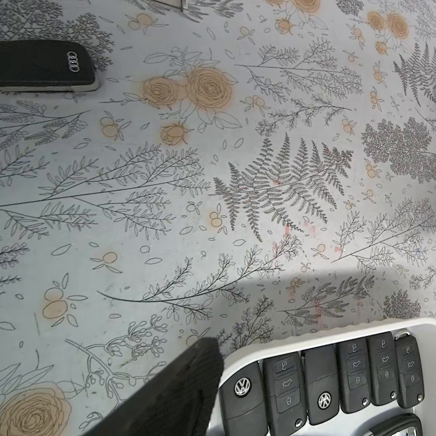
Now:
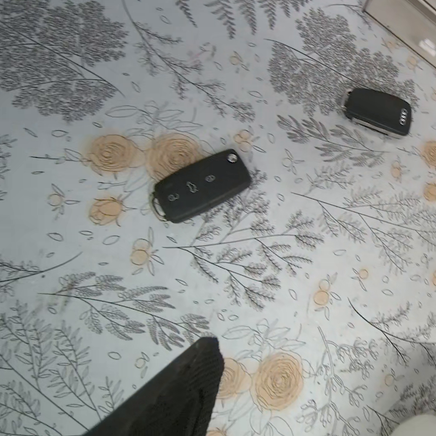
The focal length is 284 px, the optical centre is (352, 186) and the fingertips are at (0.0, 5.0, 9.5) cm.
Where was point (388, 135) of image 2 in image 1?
[75, 91]
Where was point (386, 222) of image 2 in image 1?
[120, 190]
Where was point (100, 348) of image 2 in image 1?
out of view
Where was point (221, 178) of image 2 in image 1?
out of view
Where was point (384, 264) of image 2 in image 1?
[136, 234]
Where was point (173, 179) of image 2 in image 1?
out of view
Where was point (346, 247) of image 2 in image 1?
[69, 241]
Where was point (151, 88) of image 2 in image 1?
out of view
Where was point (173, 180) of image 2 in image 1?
out of view
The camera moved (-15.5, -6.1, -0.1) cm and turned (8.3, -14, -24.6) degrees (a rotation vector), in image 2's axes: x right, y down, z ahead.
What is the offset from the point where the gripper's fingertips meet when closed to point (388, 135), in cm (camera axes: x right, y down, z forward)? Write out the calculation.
Same point in image 1: (75, 91)
Lens distortion: small
Without the rotation = (75, 91) rotated by (-8.3, 14, 24.6) degrees = (235, 73)
Shift in x = 235 − 388 = -153 px
Pixels from centre = 235 − 352 = -117 px
Depth = (focal length × move right − pixels from centre × move ahead) / shift = (284 × (-15.5) − (-117) × (-0.1)) / (-153) = (-4402 − 11.7) / (-153) = -4413.7 / (-153) = 28.8 cm
Right of the camera ≈ 3.7 cm
Down from the camera ≈ -4.8 cm
Offset = (right, down, depth) − fingertips = (3.7, -4.8, 28.8) − (0.0, 5.0, 9.5) = (3.7, -9.8, 19.3) cm
Would the fingertips close on that exact spot? no
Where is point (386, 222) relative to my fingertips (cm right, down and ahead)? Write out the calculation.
Same point in image 1: (120, 190)
Lens distortion: small
Without the rotation = (120, 190) rotated by (-8.3, 14, 24.6) degrees = (226, 157)
Shift in x = 226 − 386 = -160 px
Pixels from centre = 226 − 352 = -126 px
Depth = (focal length × move right − pixels from centre × move ahead) / shift = (284 × (-15.5) − (-126) × (-0.1)) / (-160) = (-4402 − 12.6) / (-160) = -4414.6 / (-160) = 27.6 cm
Right of the camera ≈ 3.4 cm
Down from the camera ≈ 3.3 cm
Offset = (right, down, depth) − fingertips = (3.4, 3.3, 27.6) − (0.0, 5.0, 9.5) = (3.4, -1.7, 18.1) cm
Would the fingertips close on that exact spot? no
